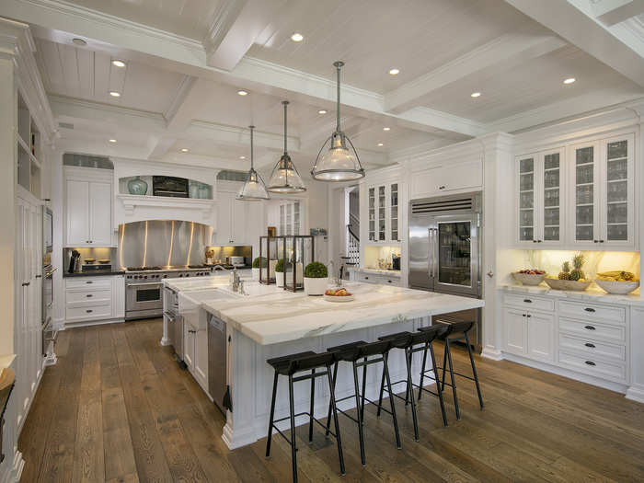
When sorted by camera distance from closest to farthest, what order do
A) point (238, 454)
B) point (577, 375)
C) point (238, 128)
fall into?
point (238, 454)
point (577, 375)
point (238, 128)

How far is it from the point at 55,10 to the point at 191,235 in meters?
5.25

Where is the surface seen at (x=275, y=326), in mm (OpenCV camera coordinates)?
(-280, 511, 2232)

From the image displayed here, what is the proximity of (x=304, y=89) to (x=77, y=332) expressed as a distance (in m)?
5.00

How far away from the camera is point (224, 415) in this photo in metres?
2.97

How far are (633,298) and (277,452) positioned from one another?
132 inches

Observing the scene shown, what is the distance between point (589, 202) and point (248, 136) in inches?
167

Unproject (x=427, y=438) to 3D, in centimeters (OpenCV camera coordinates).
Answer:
(75, 141, 264)

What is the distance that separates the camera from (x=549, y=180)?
4094mm

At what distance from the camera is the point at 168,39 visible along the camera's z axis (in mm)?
2771

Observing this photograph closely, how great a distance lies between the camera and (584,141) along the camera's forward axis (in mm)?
3775

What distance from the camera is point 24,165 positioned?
3.03 m

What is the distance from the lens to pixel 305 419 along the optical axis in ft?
9.48

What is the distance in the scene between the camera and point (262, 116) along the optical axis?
461 centimetres

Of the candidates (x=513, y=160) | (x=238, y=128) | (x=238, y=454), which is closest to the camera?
(x=238, y=454)

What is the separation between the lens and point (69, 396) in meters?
3.35

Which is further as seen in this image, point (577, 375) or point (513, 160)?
point (513, 160)

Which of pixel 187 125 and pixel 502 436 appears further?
pixel 187 125

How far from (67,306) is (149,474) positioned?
4.66 meters

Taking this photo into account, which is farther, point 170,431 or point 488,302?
point 488,302

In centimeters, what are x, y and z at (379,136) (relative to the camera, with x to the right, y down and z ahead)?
(87, -159, 561)

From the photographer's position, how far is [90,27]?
253cm

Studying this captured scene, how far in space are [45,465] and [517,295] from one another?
14.6ft
